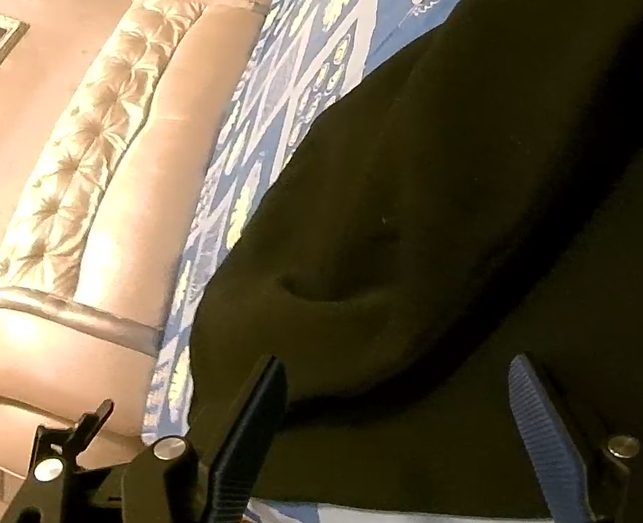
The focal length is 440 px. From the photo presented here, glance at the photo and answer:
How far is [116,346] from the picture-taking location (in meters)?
0.98

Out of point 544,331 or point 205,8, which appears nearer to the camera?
point 544,331

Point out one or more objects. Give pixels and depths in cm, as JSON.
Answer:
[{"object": "tufted cream headboard", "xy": [110, 143], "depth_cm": 119.6}]

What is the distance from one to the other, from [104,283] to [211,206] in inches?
14.12

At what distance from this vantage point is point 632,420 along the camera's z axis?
0.265 ft

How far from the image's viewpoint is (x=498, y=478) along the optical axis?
11.2 centimetres

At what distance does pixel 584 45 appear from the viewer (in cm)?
9.9

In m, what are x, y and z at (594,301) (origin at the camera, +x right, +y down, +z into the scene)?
(0.072, 0.011, 0.101)

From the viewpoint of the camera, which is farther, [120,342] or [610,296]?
[120,342]

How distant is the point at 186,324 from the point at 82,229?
51.8 cm

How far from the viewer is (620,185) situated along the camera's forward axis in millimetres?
101

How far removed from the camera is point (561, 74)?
0.11 meters

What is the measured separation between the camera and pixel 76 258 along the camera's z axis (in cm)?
103.8

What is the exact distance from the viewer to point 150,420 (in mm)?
885

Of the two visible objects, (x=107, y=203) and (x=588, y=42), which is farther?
(x=107, y=203)

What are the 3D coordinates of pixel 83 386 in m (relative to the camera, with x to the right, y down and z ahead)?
(-0.585, 0.296, 0.928)

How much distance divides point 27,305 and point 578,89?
119.3 centimetres

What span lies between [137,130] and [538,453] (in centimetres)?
136.7
